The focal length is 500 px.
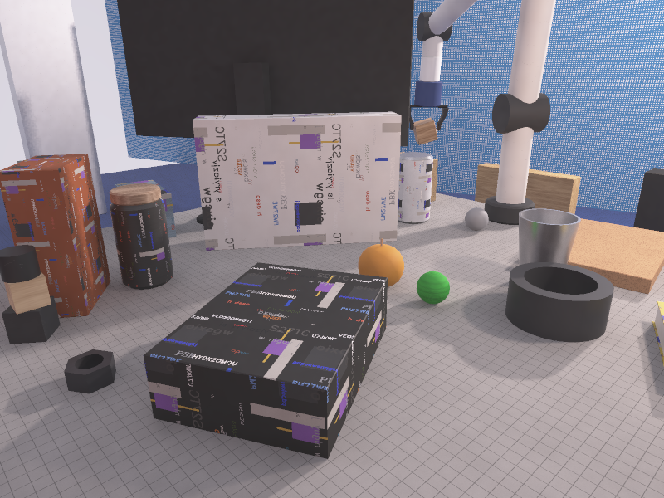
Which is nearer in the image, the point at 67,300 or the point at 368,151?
the point at 67,300

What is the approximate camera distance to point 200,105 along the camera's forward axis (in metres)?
0.93

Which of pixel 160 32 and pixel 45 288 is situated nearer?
pixel 45 288

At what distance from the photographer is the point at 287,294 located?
0.49m

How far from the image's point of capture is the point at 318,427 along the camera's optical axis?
1.188ft

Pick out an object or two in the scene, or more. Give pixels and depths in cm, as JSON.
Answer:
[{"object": "block", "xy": [28, 295], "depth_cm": 51.6}, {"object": "cylinder", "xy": [19, 264], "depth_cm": 50.3}, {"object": "box", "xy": [619, 254], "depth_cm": 70.2}]

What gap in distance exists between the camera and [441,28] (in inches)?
47.93

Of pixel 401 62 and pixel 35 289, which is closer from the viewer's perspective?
pixel 35 289

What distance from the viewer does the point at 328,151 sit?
0.76 metres

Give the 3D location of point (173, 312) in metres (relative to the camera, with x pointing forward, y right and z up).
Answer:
(0.594, -0.190, -0.076)

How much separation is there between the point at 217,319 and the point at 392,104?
1.697ft

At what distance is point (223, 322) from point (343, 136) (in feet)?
1.34

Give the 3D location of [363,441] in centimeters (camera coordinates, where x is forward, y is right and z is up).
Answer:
(38.7, 2.4, -15.0)

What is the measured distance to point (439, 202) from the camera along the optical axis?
1.05m

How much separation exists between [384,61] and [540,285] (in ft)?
1.42

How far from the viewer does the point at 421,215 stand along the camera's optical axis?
904mm

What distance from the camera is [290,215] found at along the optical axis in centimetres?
78.7

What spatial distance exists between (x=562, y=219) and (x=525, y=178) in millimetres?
259
